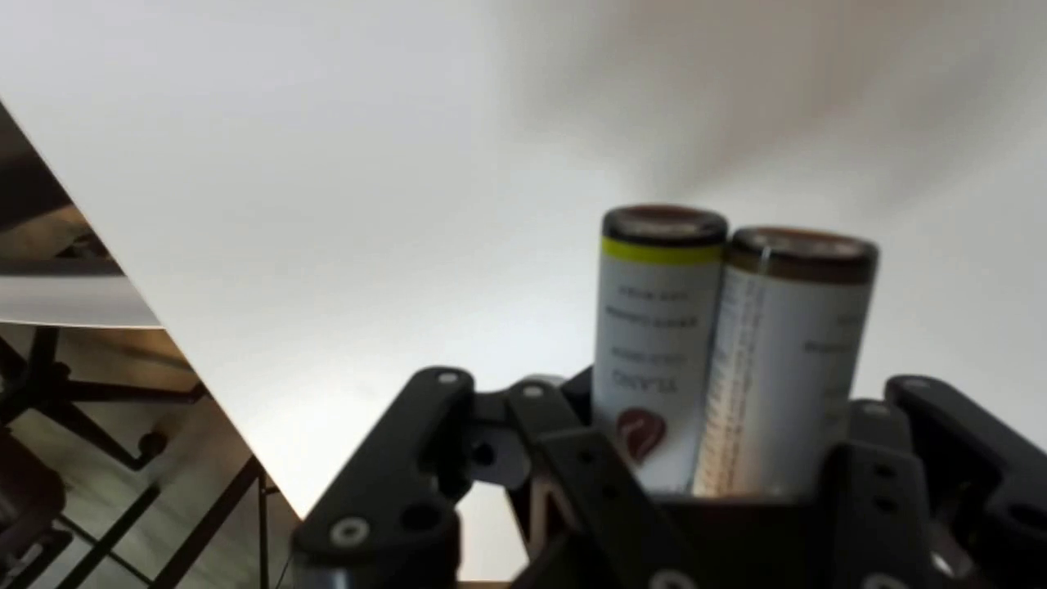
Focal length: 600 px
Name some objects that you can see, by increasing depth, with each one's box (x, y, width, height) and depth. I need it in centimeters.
white table: [0, 0, 1047, 515], 21.5 cm
black office chair: [0, 429, 72, 160], 108.5 cm

